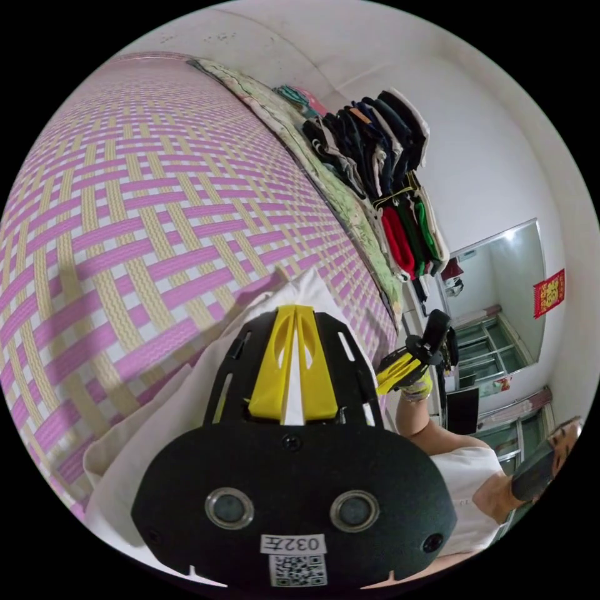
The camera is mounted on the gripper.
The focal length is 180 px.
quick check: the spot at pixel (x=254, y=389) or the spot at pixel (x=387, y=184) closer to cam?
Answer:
The spot at pixel (x=254, y=389)
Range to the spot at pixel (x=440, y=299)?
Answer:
1780 mm
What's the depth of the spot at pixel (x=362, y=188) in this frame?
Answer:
751 mm
